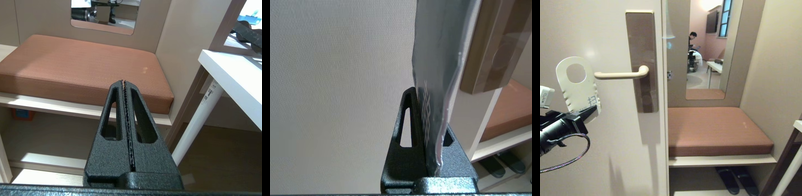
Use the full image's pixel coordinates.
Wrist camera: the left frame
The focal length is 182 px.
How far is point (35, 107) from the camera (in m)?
0.658
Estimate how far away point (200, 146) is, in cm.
113.8
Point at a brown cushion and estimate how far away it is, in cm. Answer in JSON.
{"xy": [82, 65], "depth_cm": 76.3}
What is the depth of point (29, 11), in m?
0.924
